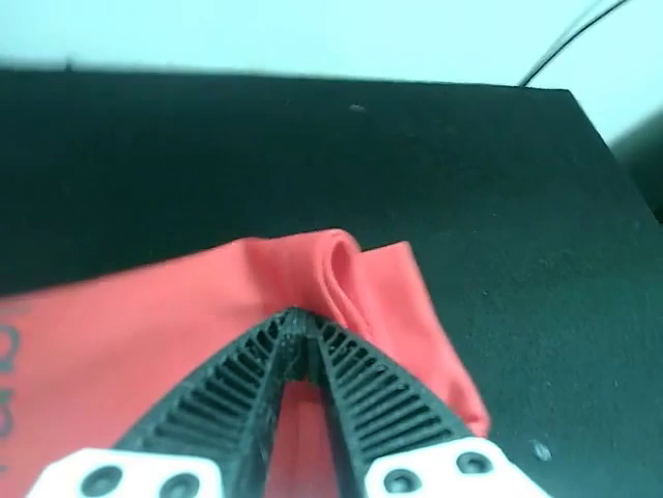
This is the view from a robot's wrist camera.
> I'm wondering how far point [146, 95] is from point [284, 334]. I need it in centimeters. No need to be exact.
~18 centimeters.
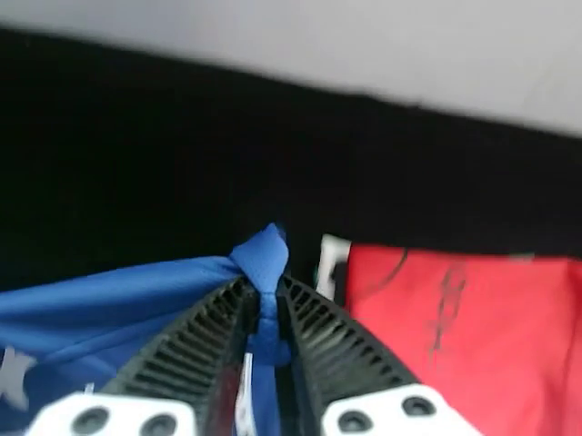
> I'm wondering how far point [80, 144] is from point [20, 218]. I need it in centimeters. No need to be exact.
~7 centimeters.
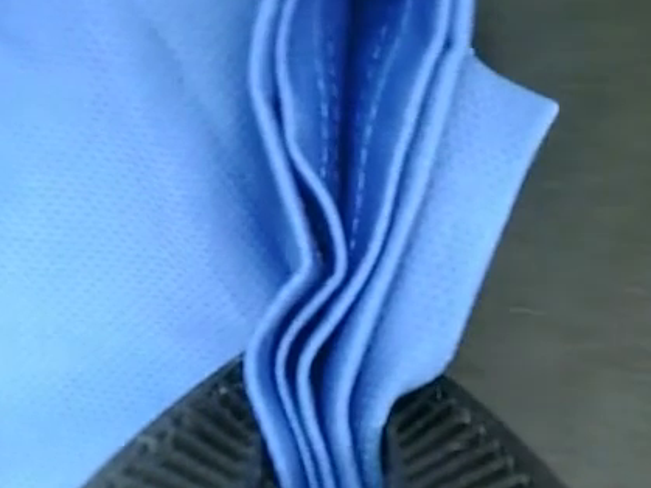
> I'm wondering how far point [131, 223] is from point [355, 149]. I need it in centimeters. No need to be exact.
~4 centimeters.
